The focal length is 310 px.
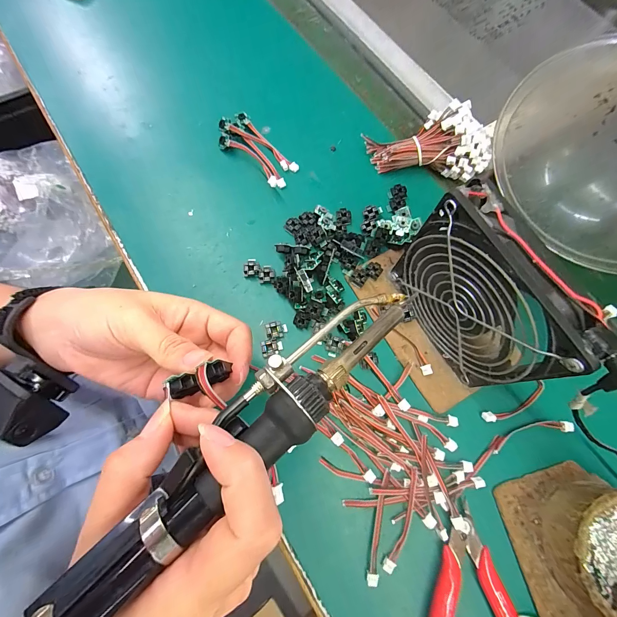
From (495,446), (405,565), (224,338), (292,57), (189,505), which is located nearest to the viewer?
(189,505)

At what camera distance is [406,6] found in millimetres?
422

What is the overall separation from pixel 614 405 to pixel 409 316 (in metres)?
0.19

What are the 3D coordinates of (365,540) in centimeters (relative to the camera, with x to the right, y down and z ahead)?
(4.2, 17.2, 23.0)

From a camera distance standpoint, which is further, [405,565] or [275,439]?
[405,565]

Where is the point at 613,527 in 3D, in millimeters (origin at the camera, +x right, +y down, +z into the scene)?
(222, 160, 226)

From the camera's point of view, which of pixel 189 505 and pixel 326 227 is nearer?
pixel 189 505

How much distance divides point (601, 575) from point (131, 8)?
74.4 centimetres

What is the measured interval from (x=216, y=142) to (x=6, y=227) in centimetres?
52.2

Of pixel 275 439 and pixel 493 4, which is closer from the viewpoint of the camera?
pixel 275 439

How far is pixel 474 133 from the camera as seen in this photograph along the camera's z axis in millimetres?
292

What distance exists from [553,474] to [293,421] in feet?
0.82

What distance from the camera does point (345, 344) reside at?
0.27m

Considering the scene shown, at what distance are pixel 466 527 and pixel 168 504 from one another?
0.22 meters

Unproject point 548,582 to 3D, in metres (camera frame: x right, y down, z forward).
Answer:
(0.171, 0.196, 0.222)

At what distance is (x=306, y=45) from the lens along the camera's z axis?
15.51 inches

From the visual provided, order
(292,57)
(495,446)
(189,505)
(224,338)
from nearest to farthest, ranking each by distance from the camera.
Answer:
(189,505)
(224,338)
(495,446)
(292,57)

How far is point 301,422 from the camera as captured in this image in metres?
0.12

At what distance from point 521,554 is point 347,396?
0.17 metres

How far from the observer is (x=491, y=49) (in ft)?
1.31

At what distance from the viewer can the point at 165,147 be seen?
33.2 cm

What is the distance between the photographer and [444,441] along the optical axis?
249 millimetres

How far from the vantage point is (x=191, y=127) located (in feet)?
1.11
